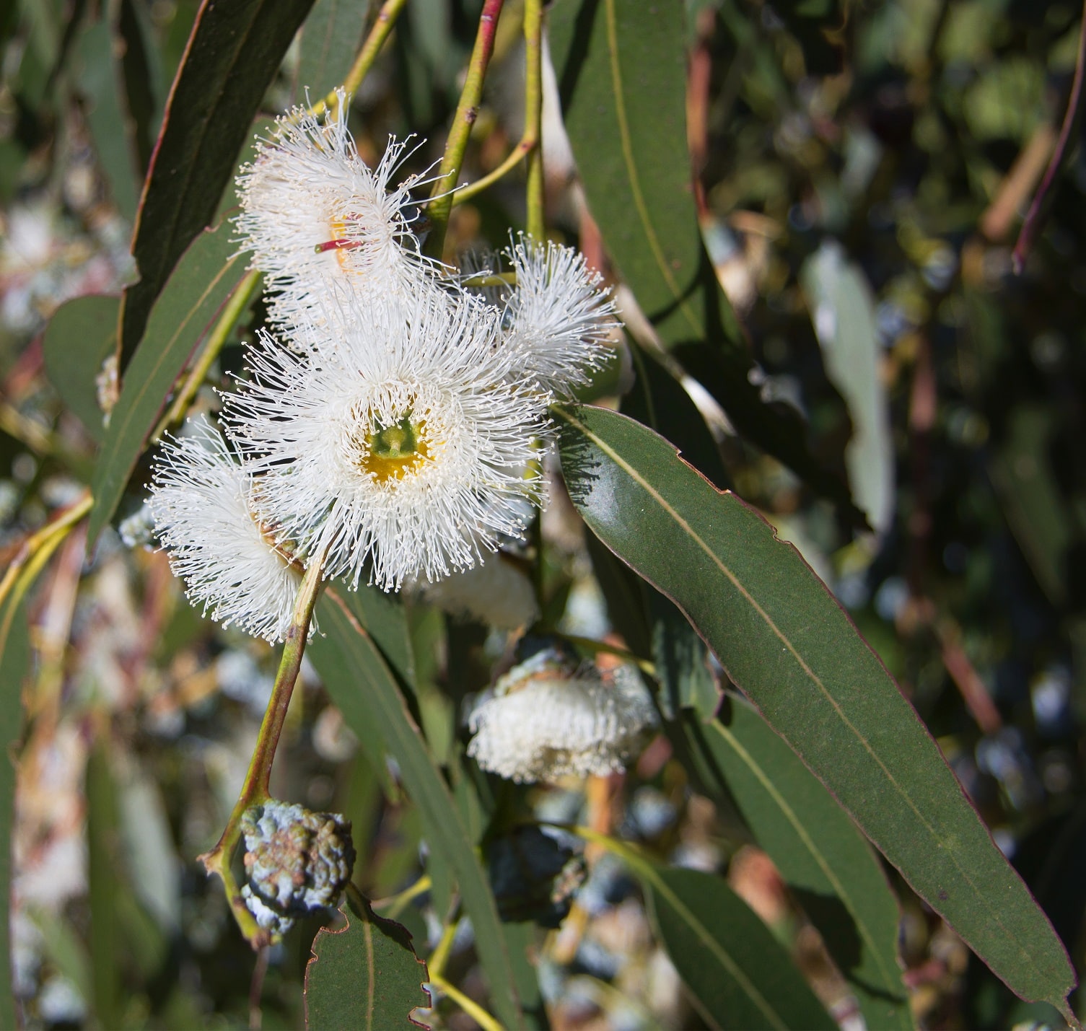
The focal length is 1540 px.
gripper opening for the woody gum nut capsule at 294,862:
0.019 m
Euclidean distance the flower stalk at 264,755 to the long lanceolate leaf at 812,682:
0.091 m
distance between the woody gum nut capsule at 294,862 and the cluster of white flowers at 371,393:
0.074 m
